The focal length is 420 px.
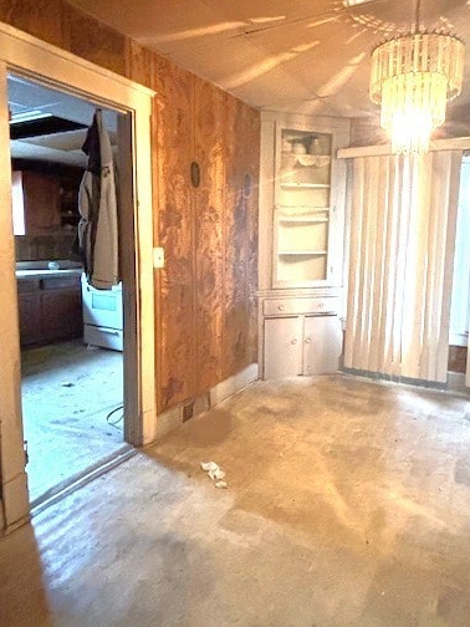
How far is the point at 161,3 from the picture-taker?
180 cm

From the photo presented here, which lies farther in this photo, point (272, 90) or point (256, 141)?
point (256, 141)

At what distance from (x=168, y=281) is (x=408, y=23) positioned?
190 centimetres

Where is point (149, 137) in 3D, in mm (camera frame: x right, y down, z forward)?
(-490, -1021, 2366)

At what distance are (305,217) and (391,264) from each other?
0.87m

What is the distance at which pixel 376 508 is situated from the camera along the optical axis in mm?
2024

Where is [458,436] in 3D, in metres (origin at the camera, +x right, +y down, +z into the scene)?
(1.47, 0.80, 2.72)

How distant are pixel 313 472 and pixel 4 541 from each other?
1.47m

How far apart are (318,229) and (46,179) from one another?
3.79 metres

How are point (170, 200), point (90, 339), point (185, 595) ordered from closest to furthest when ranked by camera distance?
point (185, 595), point (170, 200), point (90, 339)

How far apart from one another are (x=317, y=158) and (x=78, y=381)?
293 centimetres

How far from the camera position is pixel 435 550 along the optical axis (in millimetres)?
1752

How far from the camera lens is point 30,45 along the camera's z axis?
5.61ft

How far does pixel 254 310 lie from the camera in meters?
3.65

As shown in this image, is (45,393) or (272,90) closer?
(272,90)

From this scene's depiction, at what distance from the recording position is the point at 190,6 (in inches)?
71.8

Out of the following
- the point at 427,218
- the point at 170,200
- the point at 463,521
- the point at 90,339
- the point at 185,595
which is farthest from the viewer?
the point at 90,339

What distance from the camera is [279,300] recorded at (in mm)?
3675

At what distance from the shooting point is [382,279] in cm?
353

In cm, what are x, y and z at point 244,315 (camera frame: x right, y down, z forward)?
(8, 1, 354)

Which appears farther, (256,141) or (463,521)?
(256,141)

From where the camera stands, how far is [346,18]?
6.07 ft

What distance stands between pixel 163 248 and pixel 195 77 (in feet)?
3.82
